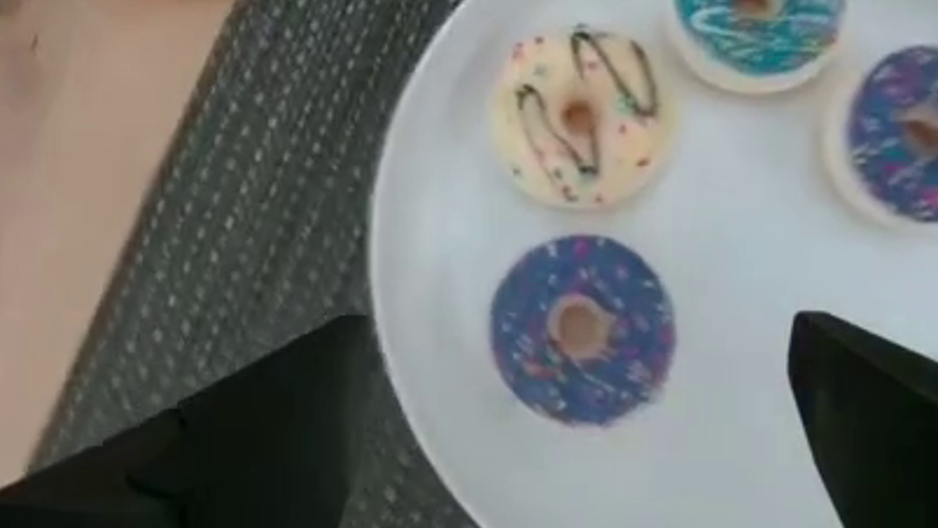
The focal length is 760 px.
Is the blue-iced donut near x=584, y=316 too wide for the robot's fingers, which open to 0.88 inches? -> yes
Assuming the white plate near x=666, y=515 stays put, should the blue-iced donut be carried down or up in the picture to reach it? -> down
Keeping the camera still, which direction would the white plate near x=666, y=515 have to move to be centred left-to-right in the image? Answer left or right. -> left
